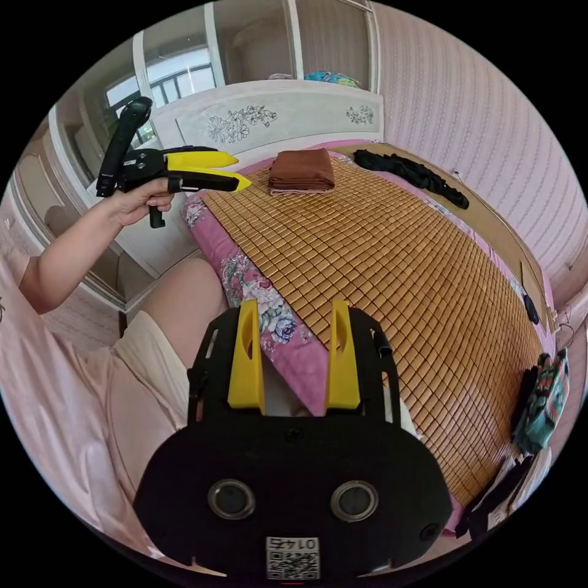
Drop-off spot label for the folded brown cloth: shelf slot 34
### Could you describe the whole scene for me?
A bedroom with pale pink striped walls is seen through a round fisheye lens, with a bed covered by a tiled brown mat over a pink floral sheet. Folded brown cloth, a dark piece of fabric and other textiles lie on the bed. A person in light clothing sits beside it holding a black gripper with yellow jaws, and another such gripper fills the foreground.

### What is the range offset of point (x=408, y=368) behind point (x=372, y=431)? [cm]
25.8 cm farther.

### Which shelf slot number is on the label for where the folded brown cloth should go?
Shelf slot 34

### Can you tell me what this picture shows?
A fisheye view shows a person in a bedroom holding a black and yellow gripper beside a bed with folded and loose fabric items on it.

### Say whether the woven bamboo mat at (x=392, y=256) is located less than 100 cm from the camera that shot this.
yep

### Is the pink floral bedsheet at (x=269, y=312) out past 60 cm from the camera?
nope

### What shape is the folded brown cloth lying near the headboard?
It is folded into a roughly rectangular stack.

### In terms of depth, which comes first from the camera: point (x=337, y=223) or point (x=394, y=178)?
Point (x=337, y=223), by the look of it.

